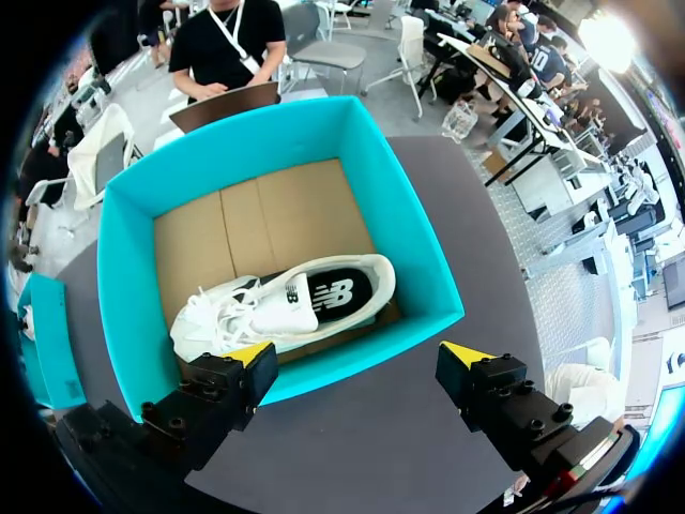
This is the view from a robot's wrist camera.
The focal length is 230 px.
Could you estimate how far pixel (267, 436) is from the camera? The camera sees pixel (267, 436) at a depth of 0.241 m.
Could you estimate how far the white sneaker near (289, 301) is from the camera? The camera sees the white sneaker near (289, 301) at a depth of 0.198 m.
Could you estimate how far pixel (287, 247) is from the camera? The camera sees pixel (287, 247) at a depth of 0.312 m.
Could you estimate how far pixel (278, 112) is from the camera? The camera sees pixel (278, 112) at a depth of 0.220 m.
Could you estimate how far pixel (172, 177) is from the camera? The camera sees pixel (172, 177) at a depth of 0.219 m.
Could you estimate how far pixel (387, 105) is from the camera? The camera sees pixel (387, 105) at a depth of 1.539 m.
